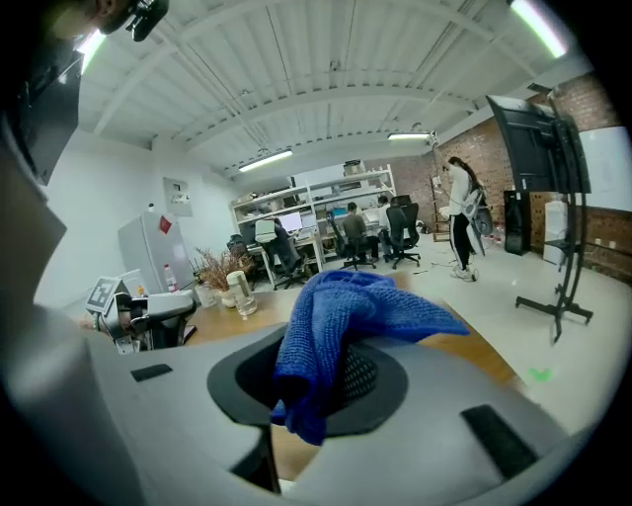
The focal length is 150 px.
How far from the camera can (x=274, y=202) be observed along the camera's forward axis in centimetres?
356.8

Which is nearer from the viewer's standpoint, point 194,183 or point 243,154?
point 194,183

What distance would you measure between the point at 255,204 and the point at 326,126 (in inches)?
96.04

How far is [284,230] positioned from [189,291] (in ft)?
4.569

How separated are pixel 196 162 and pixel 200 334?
319.4 centimetres

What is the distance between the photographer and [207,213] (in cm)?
244.0

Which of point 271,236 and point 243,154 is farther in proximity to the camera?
point 243,154

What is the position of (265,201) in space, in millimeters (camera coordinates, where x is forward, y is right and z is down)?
(3550, -1204, -1216)

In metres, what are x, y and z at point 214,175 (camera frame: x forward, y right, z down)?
(2.848, -2.253, -1.700)

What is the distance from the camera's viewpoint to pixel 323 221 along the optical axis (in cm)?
330.4

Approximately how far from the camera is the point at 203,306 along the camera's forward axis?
60.2cm

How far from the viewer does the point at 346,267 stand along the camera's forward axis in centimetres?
271.5

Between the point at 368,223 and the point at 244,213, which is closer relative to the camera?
the point at 368,223

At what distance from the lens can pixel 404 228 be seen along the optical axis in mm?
2067

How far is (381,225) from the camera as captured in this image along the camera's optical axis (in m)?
2.464

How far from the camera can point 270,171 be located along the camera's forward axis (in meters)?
3.579

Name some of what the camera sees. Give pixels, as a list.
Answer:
- blue cloth [336,310]

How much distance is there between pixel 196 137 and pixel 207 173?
0.890 metres
